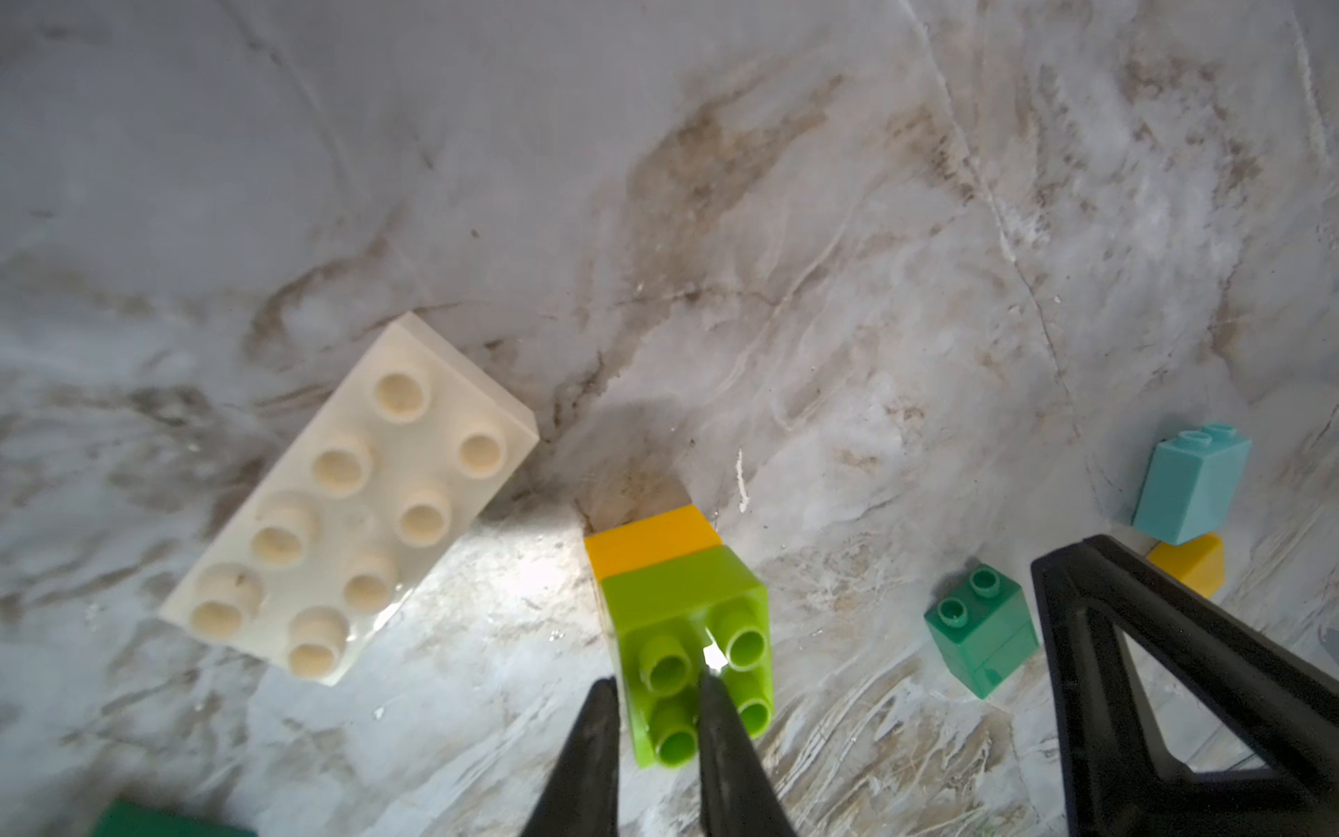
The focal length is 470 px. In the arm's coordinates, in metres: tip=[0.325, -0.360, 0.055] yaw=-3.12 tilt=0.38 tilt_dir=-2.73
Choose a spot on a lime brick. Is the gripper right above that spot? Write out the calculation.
Lime brick: pixel (688, 622)
Where the gripper would land: (662, 702)
Offset right in the picture: about 0.005 m
Offset up in the picture: about 0.017 m
Picture right, in the arm's axes = (cos(yaw), sin(yaw)) = (cos(-3.12), sin(-3.12)) = (-1.000, -0.022)
Picture up, in the arm's axes = (-sin(yaw), cos(yaw)) = (0.022, -1.000)
Move = offset right * picture right + offset up * picture up = 0.005 * (-1.000, -0.022) + 0.017 * (0.022, -1.000) = (-0.005, -0.017) m
Goal = tip + move = (0.325, -0.360) + (-0.005, -0.017) = (0.320, -0.377) m
Distance to move = sqrt((-0.005)^2 + (-0.017)^2) = 0.018 m
Lined up (within 0.02 m)? 0.018 < 0.02, so yes
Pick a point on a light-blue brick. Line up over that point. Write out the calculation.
Light-blue brick: pixel (1190, 483)
Where the gripper would land: (662, 702)
Offset right in the picture: about 0.232 m
Offset up in the picture: about 0.000 m
Picture right, in the arm's axes = (cos(yaw), sin(yaw)) = (cos(-3.12), sin(-3.12)) = (-1.000, -0.022)
Picture up, in the arm's axes = (-sin(yaw), cos(yaw)) = (0.022, -1.000)
Move = offset right * picture right + offset up * picture up = 0.232 * (-1.000, -0.022) + 0.000 * (0.022, -1.000) = (-0.232, -0.005) m
Goal = tip + move = (0.325, -0.360) + (-0.232, -0.005) = (0.093, -0.365) m
Distance to move = sqrt((-0.232)^2 + (-0.005)^2) = 0.232 m
Lined up already (within 0.02 m)? 0.232 >= 0.02, so no
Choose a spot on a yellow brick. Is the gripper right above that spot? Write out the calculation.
Yellow brick: pixel (653, 538)
Where the gripper would land: (662, 702)
Offset right in the picture: about 0.007 m
Offset up in the picture: about 0.019 m
Picture right, in the arm's axes = (cos(yaw), sin(yaw)) = (cos(-3.12), sin(-3.12)) = (-1.000, -0.022)
Picture up, in the arm's axes = (-sin(yaw), cos(yaw)) = (0.022, -1.000)
Move = offset right * picture right + offset up * picture up = 0.007 * (-1.000, -0.022) + 0.019 * (0.022, -1.000) = (-0.007, -0.019) m
Goal = tip + move = (0.325, -0.360) + (-0.007, -0.019) = (0.318, -0.379) m
Distance to move = sqrt((-0.007)^2 + (-0.019)^2) = 0.02025 m
Lined up (within 0.02 m)? 0.02025 >= 0.02, so no
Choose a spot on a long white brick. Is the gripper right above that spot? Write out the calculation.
Long white brick: pixel (346, 507)
Where the gripper would land: (662, 702)
Offset right in the picture: about -0.052 m
Offset up in the picture: about 0.040 m
Picture right, in the arm's axes = (cos(yaw), sin(yaw)) = (cos(-3.12), sin(-3.12)) = (-1.000, -0.022)
Picture up, in the arm's axes = (-sin(yaw), cos(yaw)) = (0.022, -1.000)
Move = offset right * picture right + offset up * picture up = -0.052 * (-1.000, -0.022) + 0.040 * (0.022, -1.000) = (0.053, -0.039) m
Goal = tip + move = (0.325, -0.360) + (0.053, -0.039) = (0.378, -0.399) m
Distance to move = sqrt(0.053^2 + (-0.039)^2) = 0.066 m
Lined up (within 0.02 m)? 0.066 >= 0.02, so no
